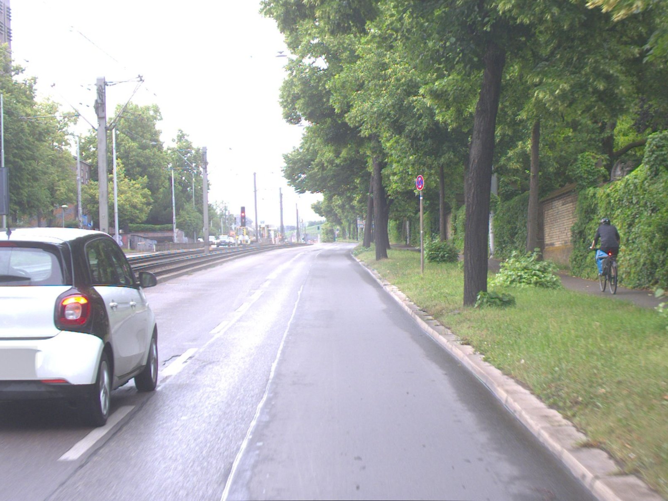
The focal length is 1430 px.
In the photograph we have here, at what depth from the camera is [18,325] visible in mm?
9938

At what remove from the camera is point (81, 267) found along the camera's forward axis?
10.5 metres

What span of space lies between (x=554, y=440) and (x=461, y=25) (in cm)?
1133

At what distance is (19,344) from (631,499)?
446 cm

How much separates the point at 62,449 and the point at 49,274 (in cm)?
123

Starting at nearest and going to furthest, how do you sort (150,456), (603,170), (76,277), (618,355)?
(150,456)
(76,277)
(618,355)
(603,170)

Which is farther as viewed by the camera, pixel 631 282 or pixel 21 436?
pixel 631 282

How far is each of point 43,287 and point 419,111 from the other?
30.2 metres

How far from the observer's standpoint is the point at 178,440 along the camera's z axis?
10.4 m

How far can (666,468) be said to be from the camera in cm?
807

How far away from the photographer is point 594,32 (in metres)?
19.3

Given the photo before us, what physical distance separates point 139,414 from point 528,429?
326cm

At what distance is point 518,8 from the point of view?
18823 millimetres

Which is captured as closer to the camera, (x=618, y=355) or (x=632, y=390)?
(x=632, y=390)

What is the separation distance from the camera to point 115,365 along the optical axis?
430 inches

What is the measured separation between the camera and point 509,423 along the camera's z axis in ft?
36.7

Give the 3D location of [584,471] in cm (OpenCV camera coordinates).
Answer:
(153, 134, 875)

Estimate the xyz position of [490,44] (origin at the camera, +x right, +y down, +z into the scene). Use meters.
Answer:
(2.29, -2.97, 20.81)

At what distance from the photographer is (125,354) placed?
37.3 feet

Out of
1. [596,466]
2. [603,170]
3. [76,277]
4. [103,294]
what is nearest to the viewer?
[596,466]

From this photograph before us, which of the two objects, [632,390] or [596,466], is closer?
[596,466]

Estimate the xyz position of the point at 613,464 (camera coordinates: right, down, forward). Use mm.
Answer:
(1709, 1299, 8751)

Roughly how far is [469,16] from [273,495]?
1318cm
